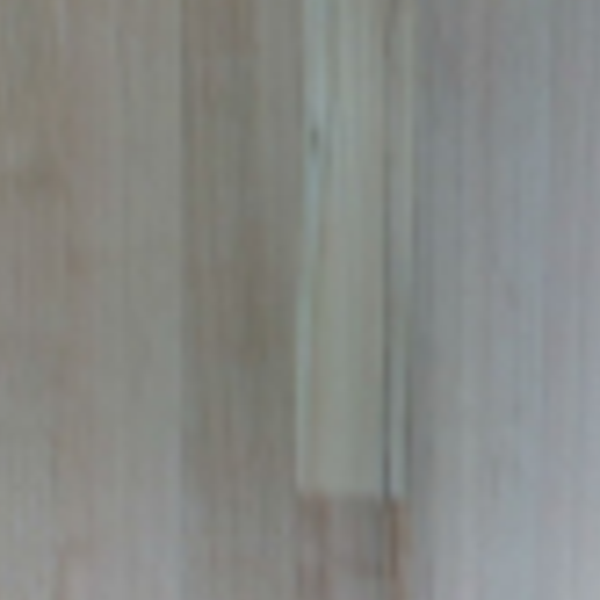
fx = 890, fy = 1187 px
The distance between the lens and the surface at 140,25 is 11.9 in.
The surface at 54,487 sits 12.2 in from the camera.
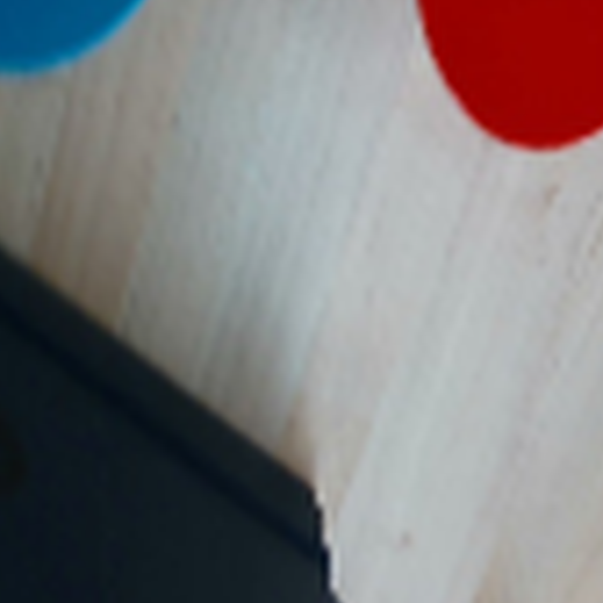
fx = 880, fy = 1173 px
The distance between the lens and the surface at 39,326 is 11.5 in.
The surface at 484,290 sits 13.8 in from the camera.
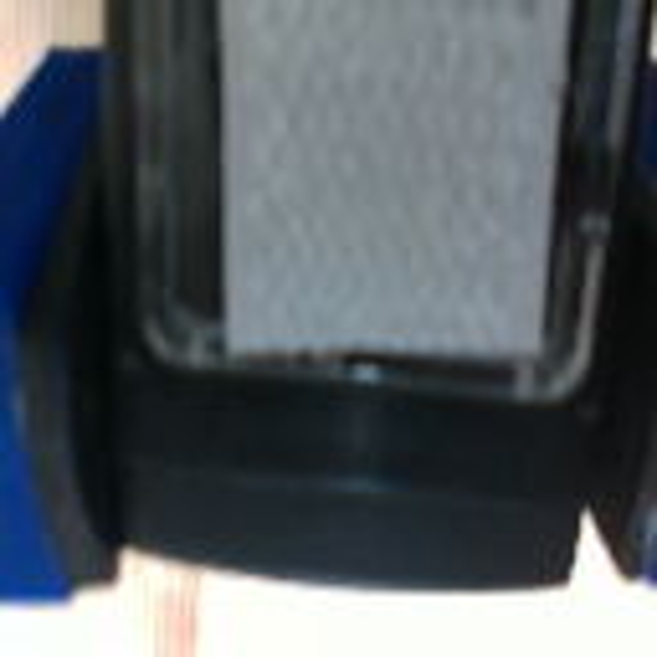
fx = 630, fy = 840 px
The distance between the lens and the surface at 618,618 is 12.3 in.
The surface at 238,628 sits 12.3 in from the camera.
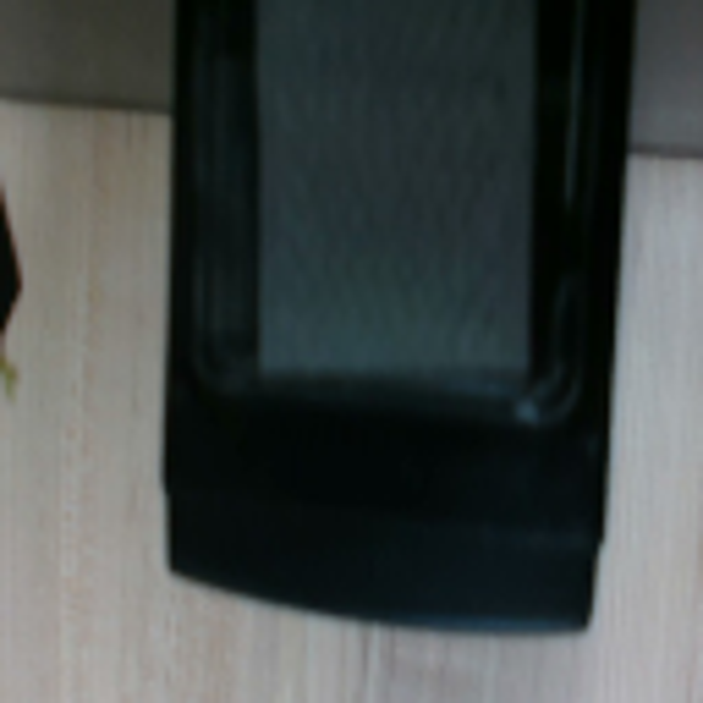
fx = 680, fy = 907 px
The distance between the lens and the surface at 8,573 is 10.7 in.
